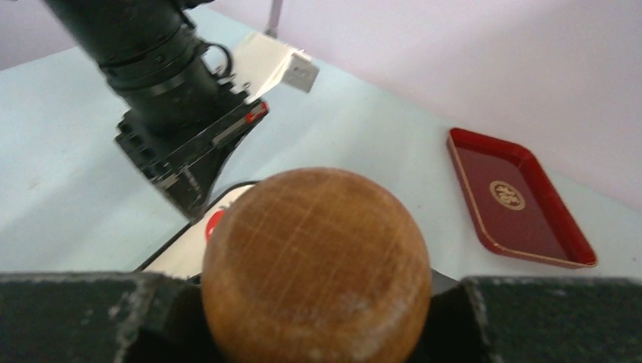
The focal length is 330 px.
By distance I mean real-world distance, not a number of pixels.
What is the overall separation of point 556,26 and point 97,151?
614mm

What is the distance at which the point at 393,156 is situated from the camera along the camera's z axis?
478 millimetres

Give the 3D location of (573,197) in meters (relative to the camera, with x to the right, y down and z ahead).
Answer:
(0.412, 0.024, 0.531)

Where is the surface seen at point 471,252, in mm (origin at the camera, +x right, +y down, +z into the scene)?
(177, 84, 389)

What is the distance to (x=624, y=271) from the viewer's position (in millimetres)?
438

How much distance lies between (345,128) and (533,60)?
0.306 m

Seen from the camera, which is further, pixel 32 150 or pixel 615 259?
pixel 615 259

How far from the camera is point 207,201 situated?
11.34 inches

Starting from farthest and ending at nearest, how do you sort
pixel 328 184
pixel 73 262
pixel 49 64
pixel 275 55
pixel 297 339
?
pixel 49 64
pixel 73 262
pixel 275 55
pixel 328 184
pixel 297 339

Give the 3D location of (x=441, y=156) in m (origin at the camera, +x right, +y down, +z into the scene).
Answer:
(0.184, -0.041, 0.508)

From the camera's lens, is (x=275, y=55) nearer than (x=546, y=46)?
Yes

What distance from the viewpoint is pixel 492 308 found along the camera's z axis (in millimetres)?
39

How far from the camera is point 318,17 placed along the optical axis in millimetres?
581

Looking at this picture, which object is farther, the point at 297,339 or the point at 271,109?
the point at 271,109

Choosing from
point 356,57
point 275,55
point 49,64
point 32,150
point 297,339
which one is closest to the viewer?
point 297,339

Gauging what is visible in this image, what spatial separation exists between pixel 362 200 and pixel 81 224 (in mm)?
314

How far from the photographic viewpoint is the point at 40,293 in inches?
1.52

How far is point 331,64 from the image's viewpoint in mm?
621

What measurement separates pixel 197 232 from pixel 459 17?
485 mm

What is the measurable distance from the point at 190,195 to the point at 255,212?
0.218 meters

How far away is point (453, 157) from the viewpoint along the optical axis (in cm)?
49.8

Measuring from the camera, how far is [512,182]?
20.08 inches

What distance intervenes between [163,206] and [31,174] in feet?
0.413
